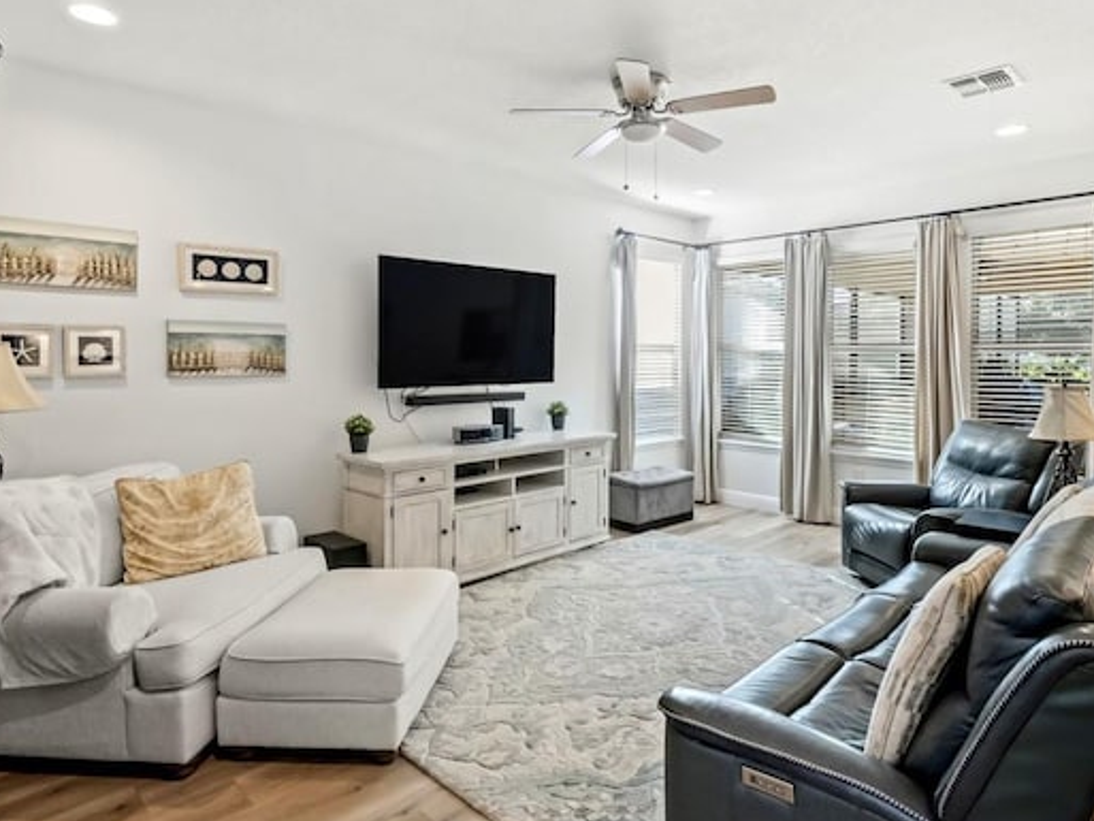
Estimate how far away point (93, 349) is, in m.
3.479
